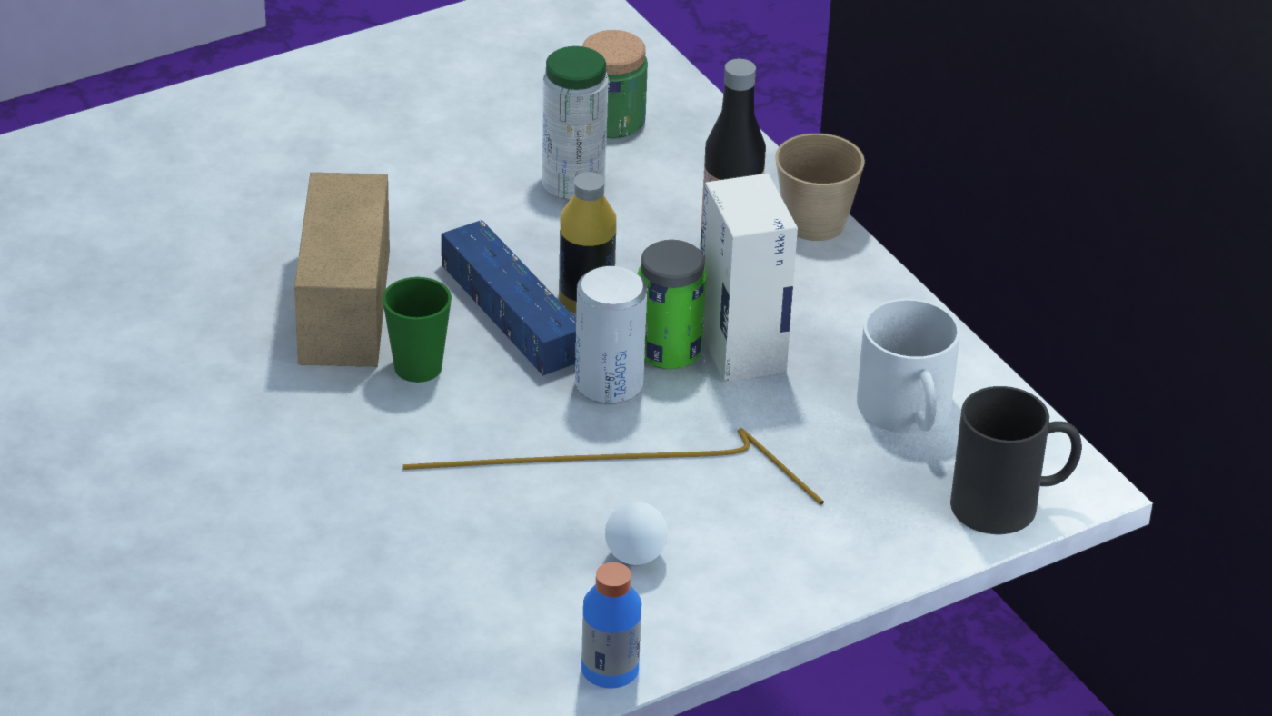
I need to know if pixel [321, 482] is closer than 1 meter to the camera.
=> Nope
How far apart are pixel [629, 373] and pixel [647, 251] in real space, point to point? Tell me briefly.
=> About 0.12 meters, straight-line.
Estimate how far the box at [511, 295] lies from the can at [611, 334] in the physical scene. Tell me briefly.
=> Around 0.16 meters.
What's the z-distance of the jar at [673, 303] from the camera? Tell me briefly.
=> Roughly 3.09 meters.
How far apart are pixel [720, 137] and pixel [1054, 426] in real space, point to point? Tell me briefly.
=> approx 0.47 meters
